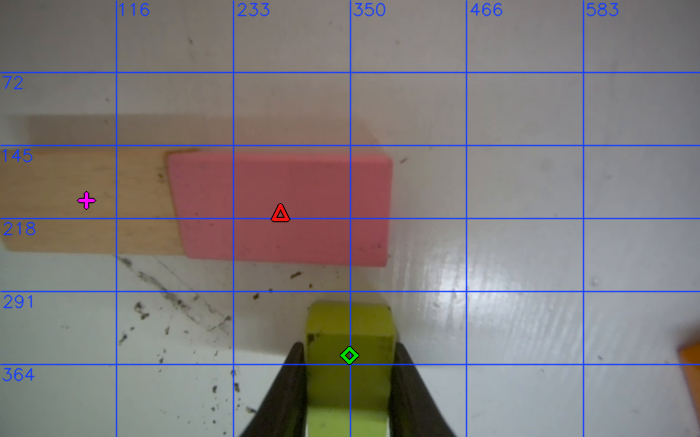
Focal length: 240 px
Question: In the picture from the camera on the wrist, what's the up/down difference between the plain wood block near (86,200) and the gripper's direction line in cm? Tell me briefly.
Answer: Around 6.1 cm up, I think.

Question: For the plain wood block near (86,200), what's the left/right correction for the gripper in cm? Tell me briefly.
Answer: Maybe 7.5 cm to the left.

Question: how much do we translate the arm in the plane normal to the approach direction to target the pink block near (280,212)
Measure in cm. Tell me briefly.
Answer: 1.9 cm to the left and 5.9 cm up.

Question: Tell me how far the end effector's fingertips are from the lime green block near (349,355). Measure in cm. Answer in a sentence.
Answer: The fingertips are 2.0 cm from the lime green block near (349,355).

